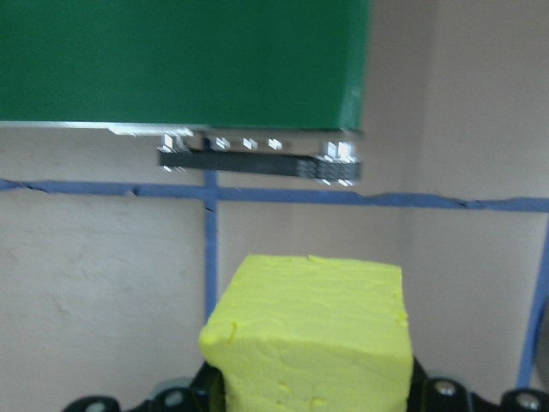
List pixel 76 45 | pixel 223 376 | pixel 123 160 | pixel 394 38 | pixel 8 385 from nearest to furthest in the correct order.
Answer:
pixel 223 376 → pixel 76 45 → pixel 394 38 → pixel 123 160 → pixel 8 385

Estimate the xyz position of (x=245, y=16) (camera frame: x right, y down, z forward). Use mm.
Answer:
(-17, -98, 206)

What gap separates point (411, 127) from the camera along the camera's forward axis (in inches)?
10.82

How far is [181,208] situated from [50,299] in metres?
0.143

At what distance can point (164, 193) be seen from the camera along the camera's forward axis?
0.301 metres

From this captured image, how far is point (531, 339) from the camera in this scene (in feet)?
0.969

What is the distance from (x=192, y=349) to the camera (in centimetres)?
32.8

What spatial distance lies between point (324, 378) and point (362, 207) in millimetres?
185

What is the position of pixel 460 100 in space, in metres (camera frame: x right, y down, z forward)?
(0.123, -0.071, 0.269)

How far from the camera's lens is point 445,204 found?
0.920 ft

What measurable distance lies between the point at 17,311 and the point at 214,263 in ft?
0.591

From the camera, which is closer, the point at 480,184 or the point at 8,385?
the point at 480,184

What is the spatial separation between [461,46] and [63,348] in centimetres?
39.0

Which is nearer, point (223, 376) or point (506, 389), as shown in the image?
point (223, 376)

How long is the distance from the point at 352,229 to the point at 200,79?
0.150 metres

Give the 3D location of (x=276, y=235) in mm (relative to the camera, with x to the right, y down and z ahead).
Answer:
(-1, 23, 299)

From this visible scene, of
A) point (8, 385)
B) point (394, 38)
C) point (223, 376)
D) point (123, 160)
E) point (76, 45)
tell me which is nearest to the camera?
point (223, 376)

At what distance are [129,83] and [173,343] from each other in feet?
0.703

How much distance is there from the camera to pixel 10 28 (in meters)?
0.212

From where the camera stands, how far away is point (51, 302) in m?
0.332

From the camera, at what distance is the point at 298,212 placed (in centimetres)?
29.3

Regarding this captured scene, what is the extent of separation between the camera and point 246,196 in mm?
295

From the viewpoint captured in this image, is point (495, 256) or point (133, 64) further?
point (495, 256)
